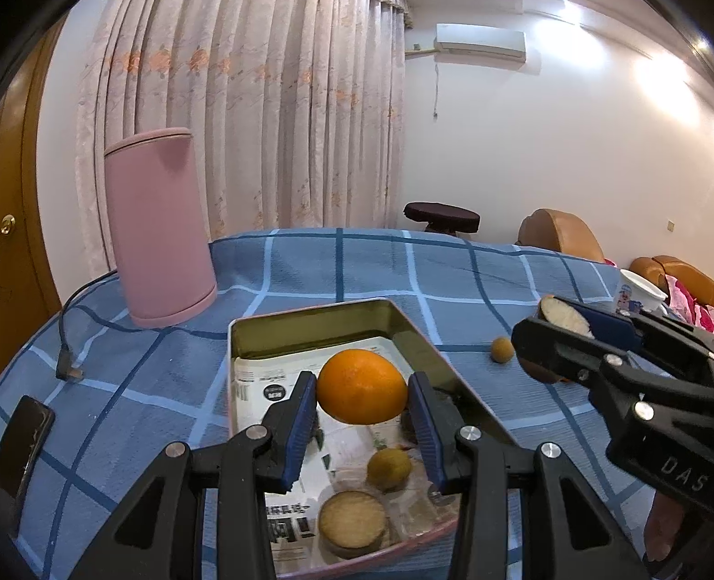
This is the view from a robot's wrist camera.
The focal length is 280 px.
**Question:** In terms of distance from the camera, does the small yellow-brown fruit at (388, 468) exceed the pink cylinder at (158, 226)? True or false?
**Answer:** false

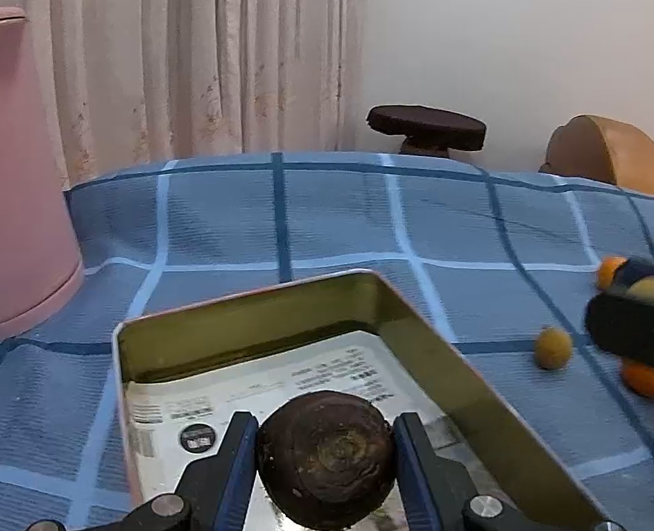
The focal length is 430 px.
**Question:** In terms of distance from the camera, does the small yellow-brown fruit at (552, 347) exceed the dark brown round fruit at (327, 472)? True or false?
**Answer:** true

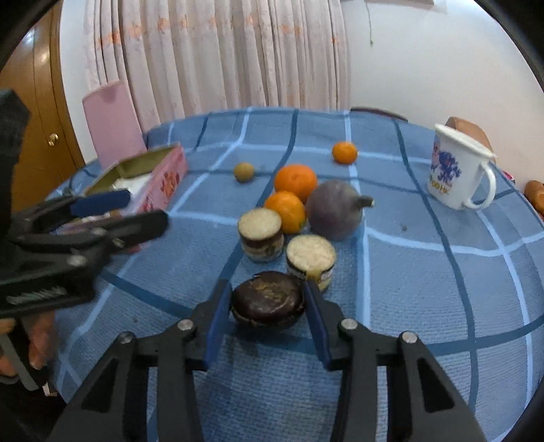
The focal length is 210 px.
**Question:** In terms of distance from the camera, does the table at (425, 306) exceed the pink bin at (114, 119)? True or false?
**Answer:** false

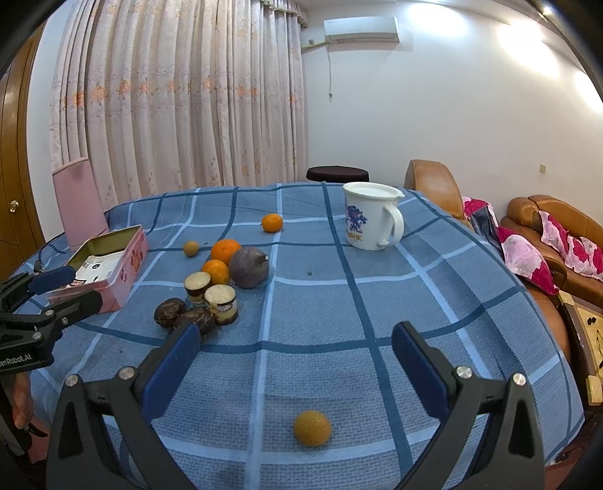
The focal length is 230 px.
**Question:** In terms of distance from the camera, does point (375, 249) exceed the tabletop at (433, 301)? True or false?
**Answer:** true

